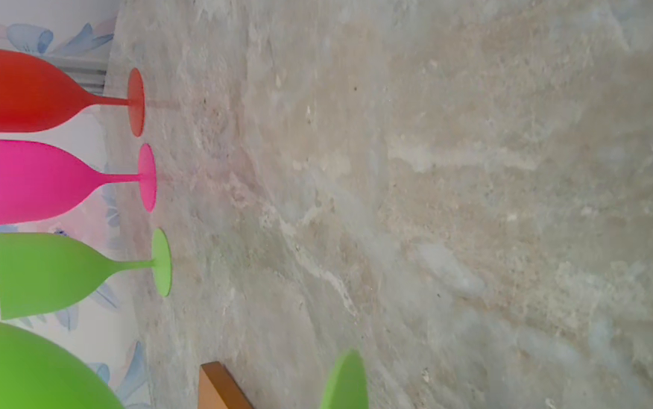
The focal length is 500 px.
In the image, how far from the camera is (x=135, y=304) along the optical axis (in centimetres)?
70.0

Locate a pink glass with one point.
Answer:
[41,179]

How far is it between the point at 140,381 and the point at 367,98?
0.601 m

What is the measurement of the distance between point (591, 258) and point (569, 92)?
0.051m

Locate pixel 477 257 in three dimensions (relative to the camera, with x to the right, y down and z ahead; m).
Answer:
(0.060, 0.021, 0.203)

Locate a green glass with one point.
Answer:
(52, 272)

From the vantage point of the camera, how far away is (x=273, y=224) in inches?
13.58

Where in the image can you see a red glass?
[28,89]

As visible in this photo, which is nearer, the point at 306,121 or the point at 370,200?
the point at 370,200

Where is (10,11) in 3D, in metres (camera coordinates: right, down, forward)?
(-0.445, -0.248, 0.722)

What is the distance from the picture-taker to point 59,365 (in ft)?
0.353

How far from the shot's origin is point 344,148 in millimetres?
274

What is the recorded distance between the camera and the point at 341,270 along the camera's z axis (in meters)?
0.280

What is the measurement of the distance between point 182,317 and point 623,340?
44.7 centimetres

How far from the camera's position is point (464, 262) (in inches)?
8.19

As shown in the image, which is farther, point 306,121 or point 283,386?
point 283,386

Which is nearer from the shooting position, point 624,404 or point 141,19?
point 624,404

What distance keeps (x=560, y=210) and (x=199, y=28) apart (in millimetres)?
353

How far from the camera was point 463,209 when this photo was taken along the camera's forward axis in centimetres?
20.9

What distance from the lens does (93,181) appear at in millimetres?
559
